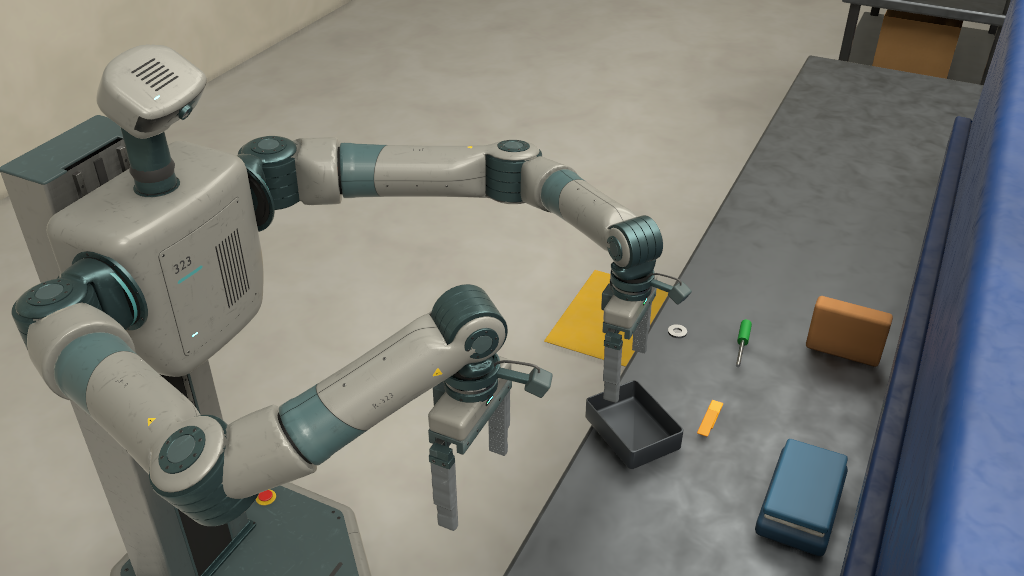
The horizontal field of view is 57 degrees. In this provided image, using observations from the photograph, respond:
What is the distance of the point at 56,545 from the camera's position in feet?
8.09

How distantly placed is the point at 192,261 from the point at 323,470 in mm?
1329

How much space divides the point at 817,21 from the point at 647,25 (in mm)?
978

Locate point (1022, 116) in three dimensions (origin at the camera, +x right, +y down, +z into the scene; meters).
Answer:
(0.822, -0.276, 1.525)

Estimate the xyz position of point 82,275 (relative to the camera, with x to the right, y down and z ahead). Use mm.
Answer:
(-607, -18, 1339)

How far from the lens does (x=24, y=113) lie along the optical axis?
383.6 cm

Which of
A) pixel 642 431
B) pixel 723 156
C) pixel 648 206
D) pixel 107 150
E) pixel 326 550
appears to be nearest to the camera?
pixel 107 150

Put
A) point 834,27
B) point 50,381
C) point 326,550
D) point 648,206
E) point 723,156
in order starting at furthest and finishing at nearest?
point 834,27 > point 723,156 > point 648,206 > point 326,550 > point 50,381

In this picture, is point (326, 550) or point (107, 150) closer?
point (107, 150)

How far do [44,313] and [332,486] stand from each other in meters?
1.45

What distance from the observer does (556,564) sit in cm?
145.5

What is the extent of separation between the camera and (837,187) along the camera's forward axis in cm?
236.1

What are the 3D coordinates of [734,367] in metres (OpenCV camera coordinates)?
(0.427, 0.153, 1.820)

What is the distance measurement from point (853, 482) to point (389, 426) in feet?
5.07

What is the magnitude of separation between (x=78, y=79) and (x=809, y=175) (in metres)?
3.12

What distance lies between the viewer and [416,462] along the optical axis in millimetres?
2697

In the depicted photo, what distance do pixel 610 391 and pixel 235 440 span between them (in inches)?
27.66

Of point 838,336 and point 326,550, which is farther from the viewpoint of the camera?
point 326,550

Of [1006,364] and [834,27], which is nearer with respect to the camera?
[1006,364]

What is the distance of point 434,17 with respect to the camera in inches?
214.71

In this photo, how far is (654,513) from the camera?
153.5 cm

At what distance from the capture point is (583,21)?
212.73 inches

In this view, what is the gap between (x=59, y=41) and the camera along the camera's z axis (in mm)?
3896
